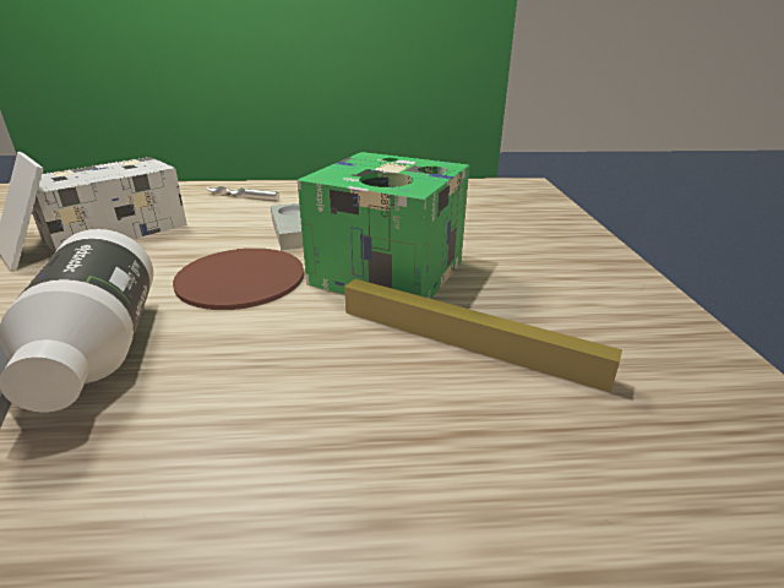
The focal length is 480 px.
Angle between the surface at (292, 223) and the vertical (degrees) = 90
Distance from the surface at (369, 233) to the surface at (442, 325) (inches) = 3
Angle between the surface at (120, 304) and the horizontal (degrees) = 67
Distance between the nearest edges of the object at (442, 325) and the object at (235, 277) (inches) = 2
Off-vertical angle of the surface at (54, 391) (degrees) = 0
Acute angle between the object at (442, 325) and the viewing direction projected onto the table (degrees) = 62
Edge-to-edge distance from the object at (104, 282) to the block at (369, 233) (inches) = 4
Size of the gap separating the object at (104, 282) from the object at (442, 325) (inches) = 5
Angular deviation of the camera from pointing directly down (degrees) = 61
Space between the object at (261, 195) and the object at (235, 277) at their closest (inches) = 5
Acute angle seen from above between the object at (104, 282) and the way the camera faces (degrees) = 15
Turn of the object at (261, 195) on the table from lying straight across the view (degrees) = 16
